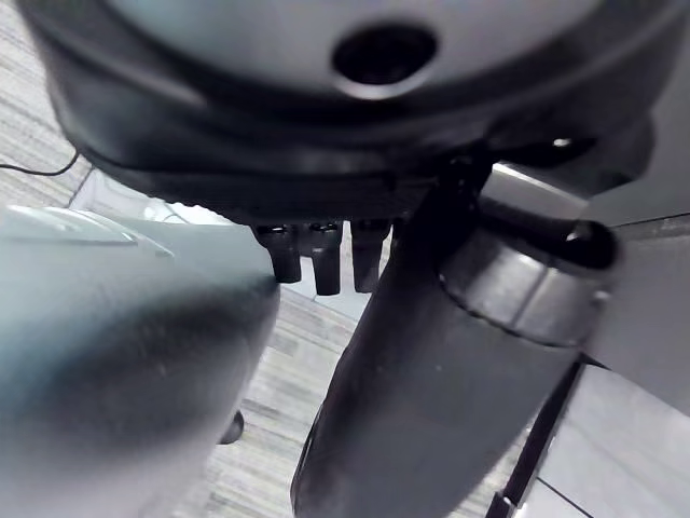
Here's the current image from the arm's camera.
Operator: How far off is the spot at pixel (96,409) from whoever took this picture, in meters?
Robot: 0.070m.
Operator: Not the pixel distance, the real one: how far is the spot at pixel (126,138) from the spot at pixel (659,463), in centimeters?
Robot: 81.1cm.
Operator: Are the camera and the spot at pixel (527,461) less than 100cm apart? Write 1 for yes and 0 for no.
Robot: 1
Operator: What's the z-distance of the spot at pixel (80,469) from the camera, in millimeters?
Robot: 65mm.
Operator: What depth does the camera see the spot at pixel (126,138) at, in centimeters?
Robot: 6.0cm.
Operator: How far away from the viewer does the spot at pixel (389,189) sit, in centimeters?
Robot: 7.2cm.
